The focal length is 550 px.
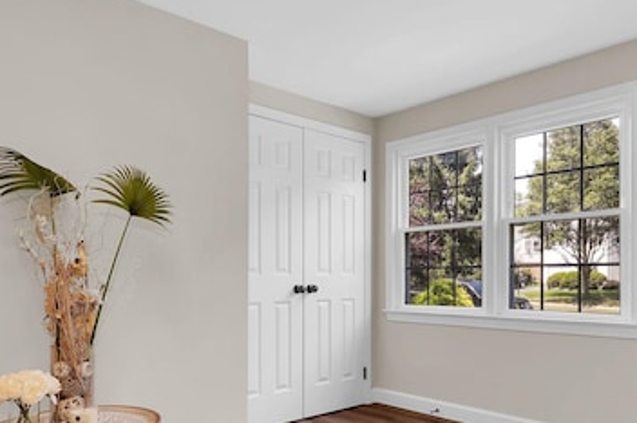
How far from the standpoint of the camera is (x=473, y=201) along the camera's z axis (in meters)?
4.21

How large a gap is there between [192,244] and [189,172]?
1.31 feet

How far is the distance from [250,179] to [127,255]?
1317 millimetres

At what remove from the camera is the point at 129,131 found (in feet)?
9.55

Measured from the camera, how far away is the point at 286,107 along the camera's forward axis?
14.0 feet

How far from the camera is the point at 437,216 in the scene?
4.47 metres

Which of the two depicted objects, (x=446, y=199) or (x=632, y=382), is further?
(x=446, y=199)

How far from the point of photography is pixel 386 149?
4818 millimetres

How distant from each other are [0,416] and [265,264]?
6.57 feet

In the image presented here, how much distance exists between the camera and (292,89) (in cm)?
426

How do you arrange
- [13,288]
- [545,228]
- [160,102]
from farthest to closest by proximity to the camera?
[545,228] → [160,102] → [13,288]

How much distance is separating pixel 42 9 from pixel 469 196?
9.81 ft

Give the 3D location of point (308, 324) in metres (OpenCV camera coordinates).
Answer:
(-0.08, 0.89, 4.23)

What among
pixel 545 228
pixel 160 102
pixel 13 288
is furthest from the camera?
pixel 545 228

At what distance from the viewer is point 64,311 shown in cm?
222

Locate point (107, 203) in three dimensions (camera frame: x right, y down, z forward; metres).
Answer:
(-1.01, -0.03, 2.69)

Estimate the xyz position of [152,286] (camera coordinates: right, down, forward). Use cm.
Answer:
(-87, 40, 290)

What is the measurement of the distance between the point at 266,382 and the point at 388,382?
119cm

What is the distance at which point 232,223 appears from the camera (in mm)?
3274

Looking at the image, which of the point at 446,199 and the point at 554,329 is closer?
the point at 554,329

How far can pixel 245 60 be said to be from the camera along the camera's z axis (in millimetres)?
3424

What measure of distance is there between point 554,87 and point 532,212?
83 centimetres

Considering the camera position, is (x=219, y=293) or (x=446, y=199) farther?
(x=446, y=199)
